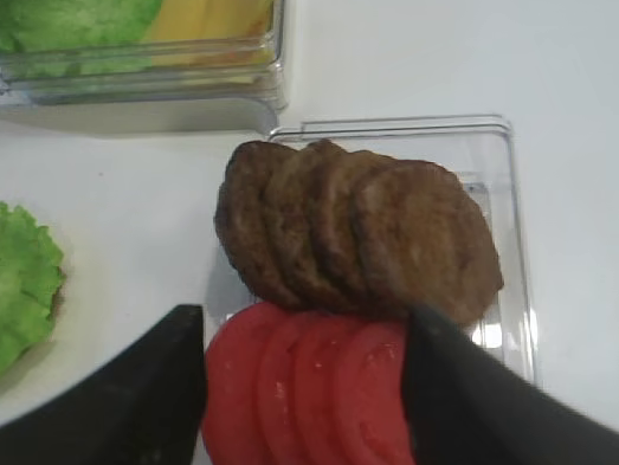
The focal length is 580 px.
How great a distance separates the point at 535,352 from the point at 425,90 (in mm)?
176

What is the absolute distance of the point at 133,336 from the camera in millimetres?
333

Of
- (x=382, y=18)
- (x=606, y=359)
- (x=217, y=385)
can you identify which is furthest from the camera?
(x=382, y=18)

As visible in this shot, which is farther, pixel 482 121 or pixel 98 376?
pixel 482 121

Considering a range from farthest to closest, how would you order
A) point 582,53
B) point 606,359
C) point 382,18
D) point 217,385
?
1. point 382,18
2. point 582,53
3. point 606,359
4. point 217,385

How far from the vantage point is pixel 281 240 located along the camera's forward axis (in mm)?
272

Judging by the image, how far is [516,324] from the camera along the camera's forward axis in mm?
302

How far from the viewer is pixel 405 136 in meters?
0.314

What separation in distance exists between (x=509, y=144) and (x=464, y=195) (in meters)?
0.034

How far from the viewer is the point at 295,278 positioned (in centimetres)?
27.4

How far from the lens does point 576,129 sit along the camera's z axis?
13.65 inches

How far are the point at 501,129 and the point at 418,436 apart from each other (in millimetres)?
229

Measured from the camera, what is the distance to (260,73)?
0.358 meters

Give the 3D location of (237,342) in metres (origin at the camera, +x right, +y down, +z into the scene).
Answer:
(-0.032, 0.048, 0.253)

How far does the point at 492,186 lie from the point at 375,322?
0.115 metres

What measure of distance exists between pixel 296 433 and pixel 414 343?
0.520ft

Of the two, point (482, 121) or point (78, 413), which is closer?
point (78, 413)

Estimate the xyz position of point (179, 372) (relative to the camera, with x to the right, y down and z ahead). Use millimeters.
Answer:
(-23, 24, 100)

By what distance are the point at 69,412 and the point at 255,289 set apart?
0.199 metres

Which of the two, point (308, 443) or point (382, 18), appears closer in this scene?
point (308, 443)

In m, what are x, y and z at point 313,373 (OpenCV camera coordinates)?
(0.002, 0.064, 0.261)

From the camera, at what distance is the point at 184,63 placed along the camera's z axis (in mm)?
368

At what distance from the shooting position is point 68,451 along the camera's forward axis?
6.4cm
